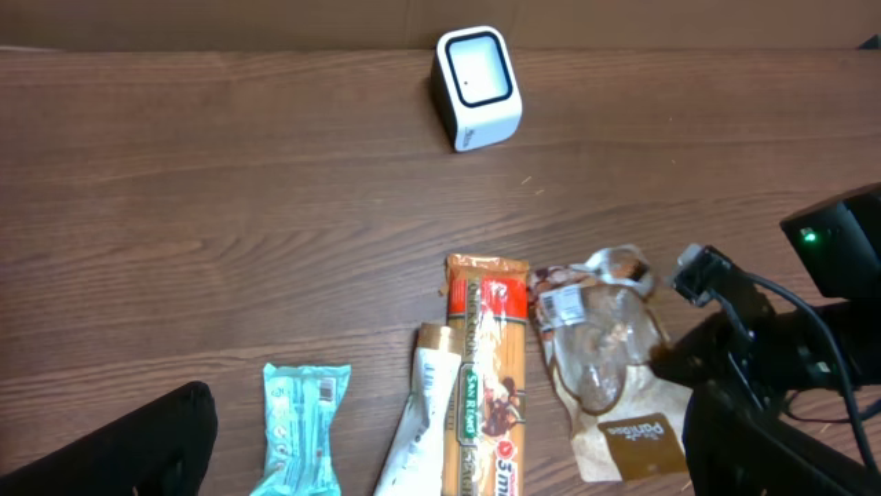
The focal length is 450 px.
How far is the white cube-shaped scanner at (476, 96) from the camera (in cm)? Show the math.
Physical span: about 14.0 cm
Edges: (457, 30), (490, 144)
Span in pixels = sqrt((490 - 457)^2 + (144 - 30)^2) = 119 px
Distance from the camera = focal length * physical span / span in pixels = 450 * 14.0 / 119 = 52.9 cm
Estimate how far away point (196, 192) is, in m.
0.507
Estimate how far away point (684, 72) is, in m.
0.699
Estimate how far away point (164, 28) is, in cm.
54.0
